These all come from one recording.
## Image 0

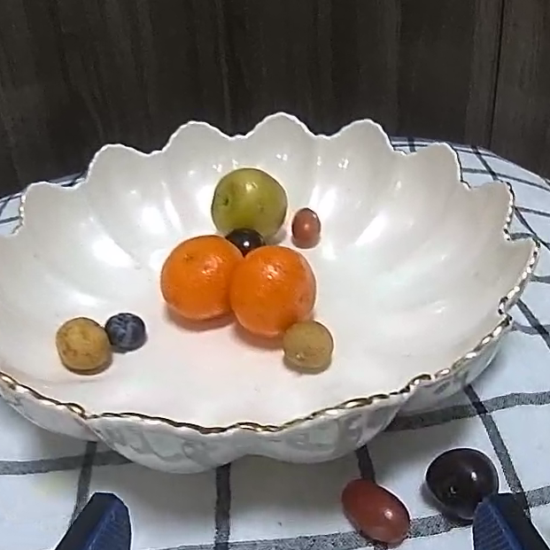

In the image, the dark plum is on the right.
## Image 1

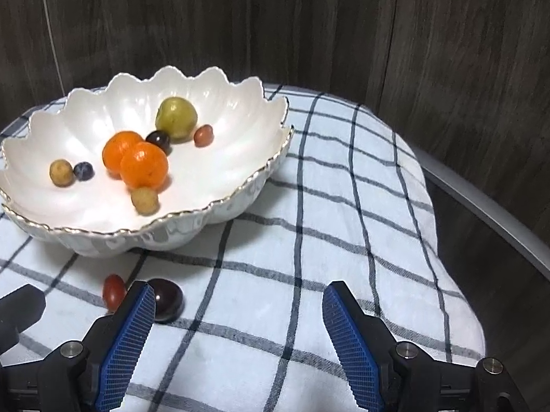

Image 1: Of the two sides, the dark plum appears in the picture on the left.
